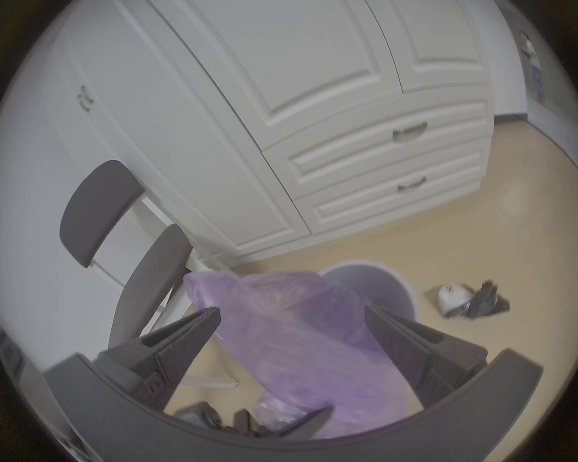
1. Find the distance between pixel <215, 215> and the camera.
About 56.5 centimetres.
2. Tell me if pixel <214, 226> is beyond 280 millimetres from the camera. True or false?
True.
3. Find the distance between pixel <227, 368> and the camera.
About 47.5 centimetres.
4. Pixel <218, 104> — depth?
About 29.1 centimetres.
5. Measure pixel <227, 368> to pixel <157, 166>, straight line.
About 79.6 centimetres.
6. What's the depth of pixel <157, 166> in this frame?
About 40.2 centimetres.
